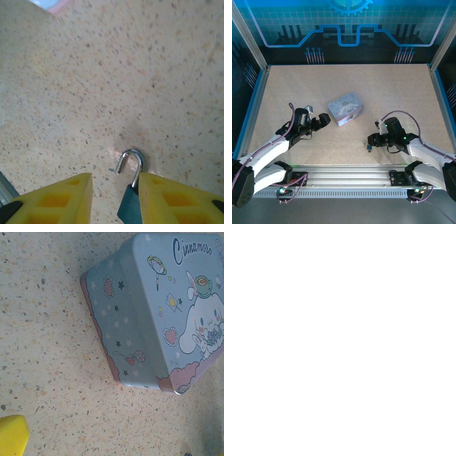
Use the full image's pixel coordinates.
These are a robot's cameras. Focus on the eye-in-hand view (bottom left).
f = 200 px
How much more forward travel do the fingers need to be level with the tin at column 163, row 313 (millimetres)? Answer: 84 millimetres
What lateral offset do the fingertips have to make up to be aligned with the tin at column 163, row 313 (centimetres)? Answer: Right 2.9 centimetres
